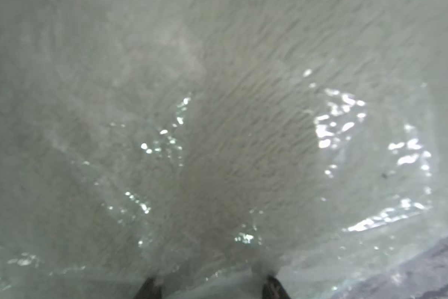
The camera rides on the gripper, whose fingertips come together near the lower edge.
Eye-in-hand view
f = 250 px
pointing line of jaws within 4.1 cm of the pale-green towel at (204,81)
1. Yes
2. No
2
